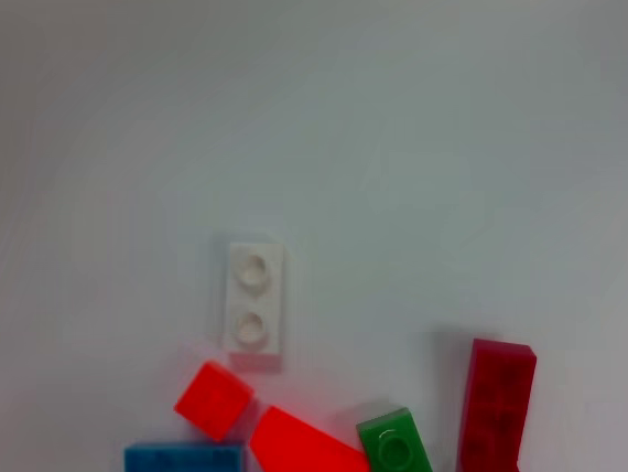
the white block seen at (255, 304) range from camera ... 19 cm
est. distance the white block seen at (255, 304) to the spot at pixel (428, 228) ... 5 cm
the spot at pixel (421, 278) depth value ... 19 cm
distance from camera to the spot at pixel (596, 364) ... 19 cm
the spot at pixel (205, 93) range from camera ... 20 cm
viewer distance to the spot at pixel (428, 228) ... 19 cm
